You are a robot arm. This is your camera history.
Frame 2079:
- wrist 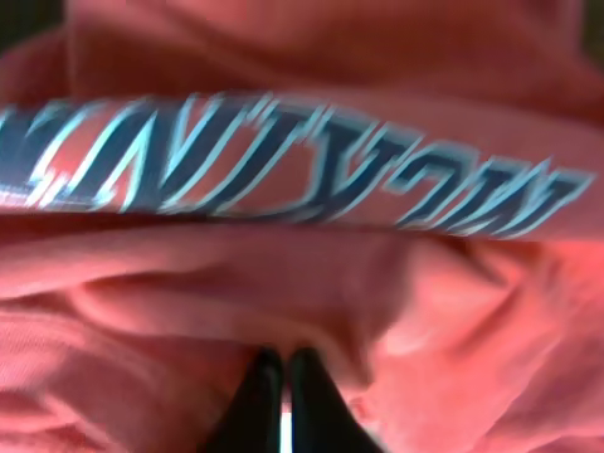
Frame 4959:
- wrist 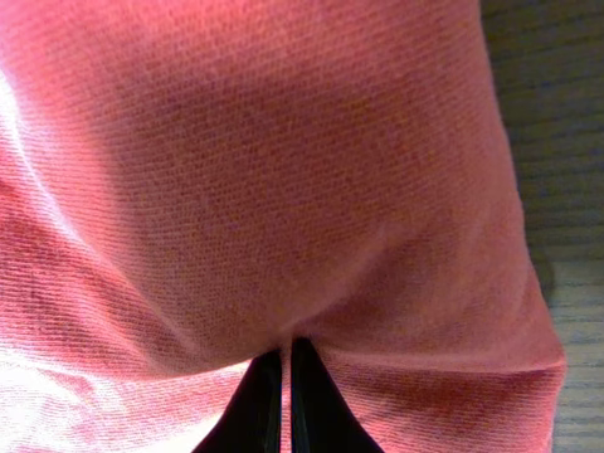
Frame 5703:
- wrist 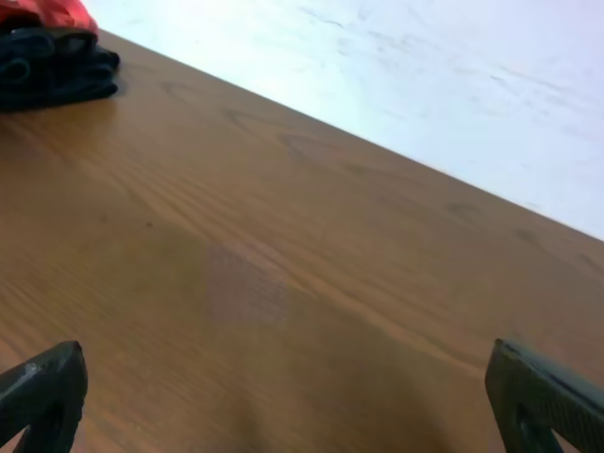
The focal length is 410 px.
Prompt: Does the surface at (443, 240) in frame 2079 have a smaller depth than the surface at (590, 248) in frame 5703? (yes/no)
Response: Yes.

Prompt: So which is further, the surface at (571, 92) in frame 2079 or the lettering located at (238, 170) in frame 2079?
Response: The surface at (571, 92) in frame 2079.

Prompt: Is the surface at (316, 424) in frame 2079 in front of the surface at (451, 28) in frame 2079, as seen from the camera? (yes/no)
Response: Yes.

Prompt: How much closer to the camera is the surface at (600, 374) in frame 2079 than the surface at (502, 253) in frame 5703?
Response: 33.7 centimetres.

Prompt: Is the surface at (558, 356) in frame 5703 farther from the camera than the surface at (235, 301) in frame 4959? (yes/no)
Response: Yes.

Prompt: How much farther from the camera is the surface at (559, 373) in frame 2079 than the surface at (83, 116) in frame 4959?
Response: 5.4 centimetres.

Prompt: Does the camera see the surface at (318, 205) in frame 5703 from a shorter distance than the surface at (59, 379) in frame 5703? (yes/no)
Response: No.

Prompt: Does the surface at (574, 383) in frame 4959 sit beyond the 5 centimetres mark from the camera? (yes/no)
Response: Yes.

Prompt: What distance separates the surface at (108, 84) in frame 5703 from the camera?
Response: 51.1 centimetres.

